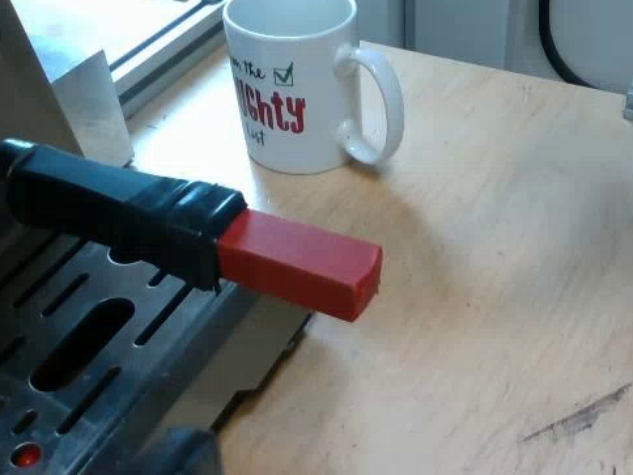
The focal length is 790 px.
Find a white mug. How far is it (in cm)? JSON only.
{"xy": [297, 54], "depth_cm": 46.3}
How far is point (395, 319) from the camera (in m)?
0.429
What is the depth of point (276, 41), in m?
0.457
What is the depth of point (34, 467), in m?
0.293
